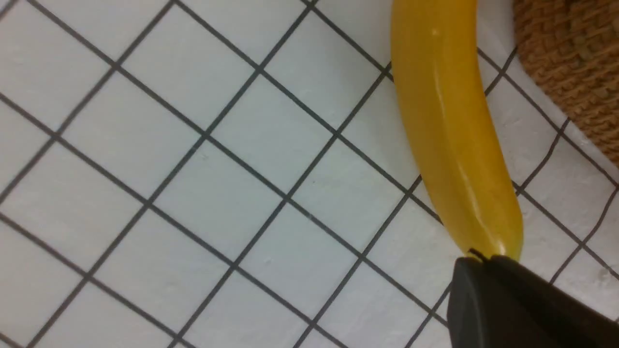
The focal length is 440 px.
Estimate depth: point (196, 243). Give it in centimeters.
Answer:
20.9 cm.
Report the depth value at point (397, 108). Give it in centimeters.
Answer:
23.1 cm.
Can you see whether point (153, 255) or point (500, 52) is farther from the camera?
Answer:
Point (500, 52).
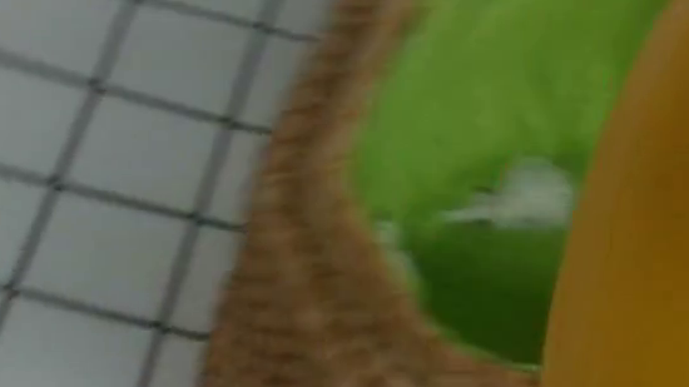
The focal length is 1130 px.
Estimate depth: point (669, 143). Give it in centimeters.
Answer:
9.8 cm.
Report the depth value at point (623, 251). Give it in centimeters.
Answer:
9.9 cm.
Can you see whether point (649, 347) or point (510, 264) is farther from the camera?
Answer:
Point (510, 264).
